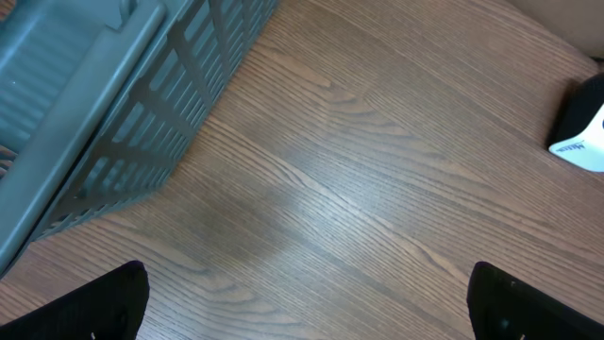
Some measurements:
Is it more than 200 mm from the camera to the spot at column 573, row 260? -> yes
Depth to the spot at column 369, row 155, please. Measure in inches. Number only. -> 16.0
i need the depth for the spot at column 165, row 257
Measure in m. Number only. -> 0.367
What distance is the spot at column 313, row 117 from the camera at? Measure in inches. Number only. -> 15.8
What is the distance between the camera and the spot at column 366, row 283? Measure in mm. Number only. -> 392
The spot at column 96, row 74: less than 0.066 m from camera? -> no
